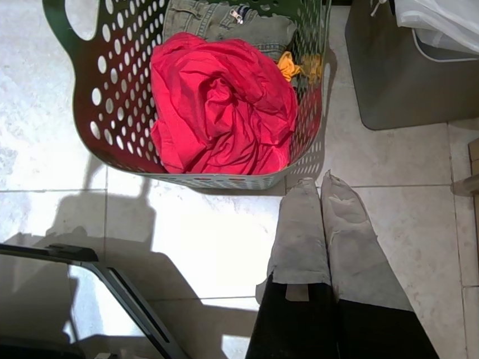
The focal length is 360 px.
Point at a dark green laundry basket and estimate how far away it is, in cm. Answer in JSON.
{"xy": [115, 106], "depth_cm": 44.8}
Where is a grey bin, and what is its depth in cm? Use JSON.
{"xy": [425, 84], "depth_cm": 51.4}
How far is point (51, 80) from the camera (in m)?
0.683
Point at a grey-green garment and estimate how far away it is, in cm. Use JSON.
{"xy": [202, 18], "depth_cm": 59.4}
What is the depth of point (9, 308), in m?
0.385
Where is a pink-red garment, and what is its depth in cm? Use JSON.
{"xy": [224, 95], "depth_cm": 52.2}
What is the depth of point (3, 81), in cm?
67.7
